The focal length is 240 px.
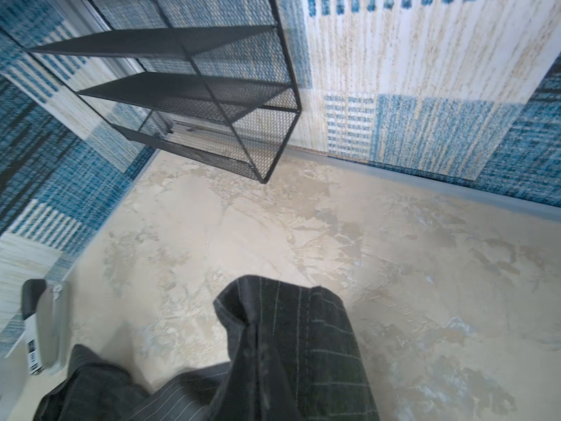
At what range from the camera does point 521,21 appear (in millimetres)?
203

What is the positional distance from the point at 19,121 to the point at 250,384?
0.575m

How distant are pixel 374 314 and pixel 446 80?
244 mm

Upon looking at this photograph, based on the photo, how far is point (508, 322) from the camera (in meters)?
0.259

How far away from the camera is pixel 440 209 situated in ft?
1.057

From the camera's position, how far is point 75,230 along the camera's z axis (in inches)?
19.34

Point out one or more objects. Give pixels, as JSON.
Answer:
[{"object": "sleeve cuff", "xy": [305, 327]}]

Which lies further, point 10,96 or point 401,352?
point 10,96

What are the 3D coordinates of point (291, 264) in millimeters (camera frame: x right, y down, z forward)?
(13, 71, 334)

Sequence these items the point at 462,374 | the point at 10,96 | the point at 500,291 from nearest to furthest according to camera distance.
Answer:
the point at 462,374 → the point at 500,291 → the point at 10,96

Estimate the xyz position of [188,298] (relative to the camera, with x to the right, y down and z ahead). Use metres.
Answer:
(-0.142, 0.126, 0.348)

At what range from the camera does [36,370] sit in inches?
12.67

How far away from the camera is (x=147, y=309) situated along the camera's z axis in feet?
1.167

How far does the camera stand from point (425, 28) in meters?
0.230

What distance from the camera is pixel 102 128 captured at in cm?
48.4

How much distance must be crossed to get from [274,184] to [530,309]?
321mm

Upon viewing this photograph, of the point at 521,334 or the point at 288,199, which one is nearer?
the point at 521,334

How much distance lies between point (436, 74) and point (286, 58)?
0.155 m
